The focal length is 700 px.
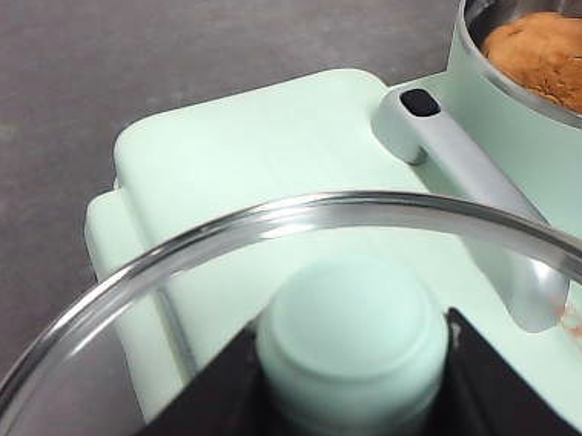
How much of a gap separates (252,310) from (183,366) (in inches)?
1.46

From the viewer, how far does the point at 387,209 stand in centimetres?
19.8

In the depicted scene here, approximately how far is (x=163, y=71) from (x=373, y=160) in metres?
0.243

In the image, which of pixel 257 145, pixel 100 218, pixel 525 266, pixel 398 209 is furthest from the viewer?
pixel 257 145

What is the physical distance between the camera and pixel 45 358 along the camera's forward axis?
171mm

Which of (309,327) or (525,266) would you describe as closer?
(309,327)

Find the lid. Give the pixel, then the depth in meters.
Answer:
(358,260), 0.117 meters

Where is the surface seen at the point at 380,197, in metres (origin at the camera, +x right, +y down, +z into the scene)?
(0.026, -0.006, 0.199)

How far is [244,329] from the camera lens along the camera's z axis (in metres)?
0.115

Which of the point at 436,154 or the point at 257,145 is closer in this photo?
the point at 436,154

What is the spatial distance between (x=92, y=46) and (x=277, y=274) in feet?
1.087

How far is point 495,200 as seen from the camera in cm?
31.0

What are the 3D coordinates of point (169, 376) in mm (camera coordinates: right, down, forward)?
(-51, 67, 308)

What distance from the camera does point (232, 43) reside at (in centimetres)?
57.8

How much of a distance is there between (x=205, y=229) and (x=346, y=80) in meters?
0.252

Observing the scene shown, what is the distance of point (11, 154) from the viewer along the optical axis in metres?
0.491

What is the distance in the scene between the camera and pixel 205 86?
1.777 feet

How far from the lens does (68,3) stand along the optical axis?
608 millimetres
